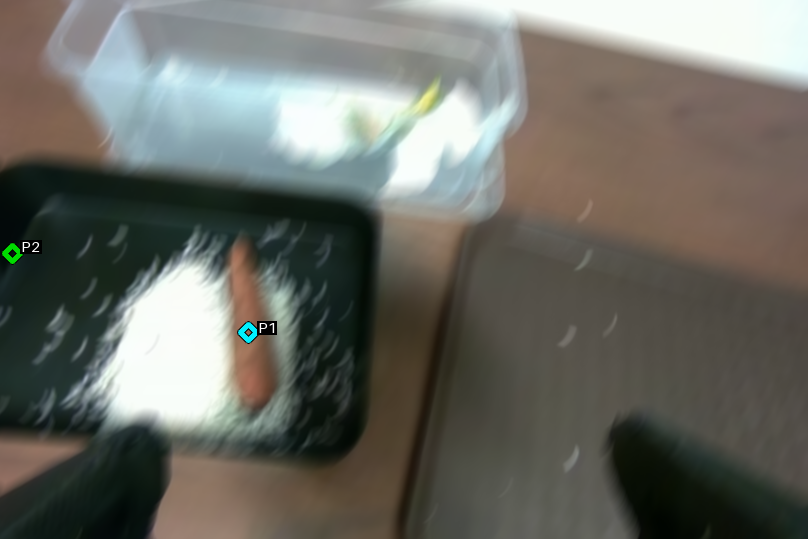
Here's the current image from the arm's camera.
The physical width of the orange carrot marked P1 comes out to 24 mm.
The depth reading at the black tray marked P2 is 342 mm.
